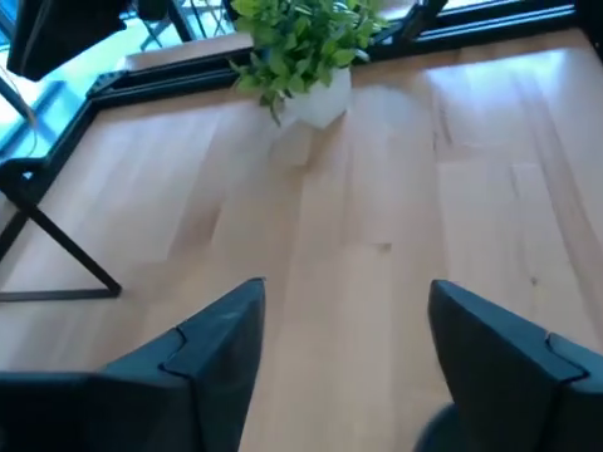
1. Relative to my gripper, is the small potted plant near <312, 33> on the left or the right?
Left
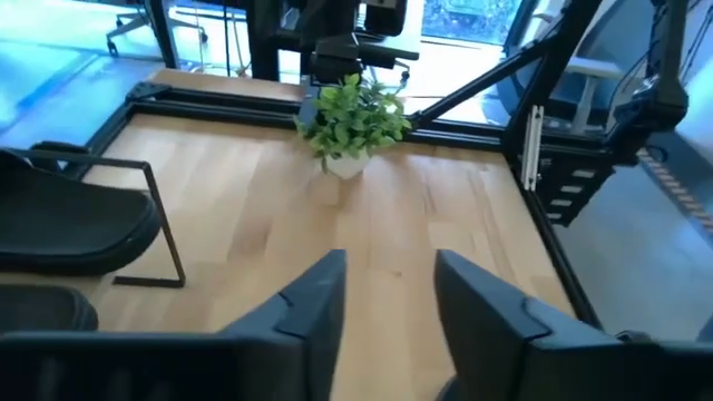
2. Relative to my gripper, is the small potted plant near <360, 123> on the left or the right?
Left
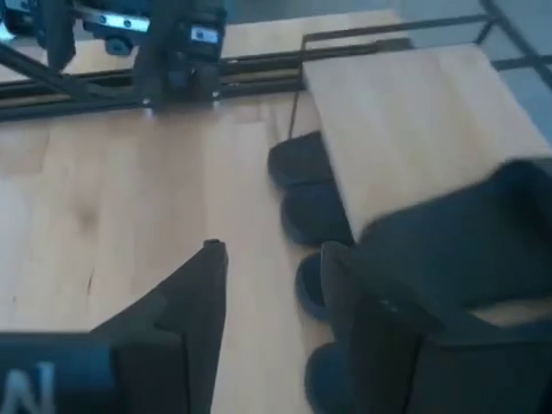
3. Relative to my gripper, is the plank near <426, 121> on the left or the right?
Right
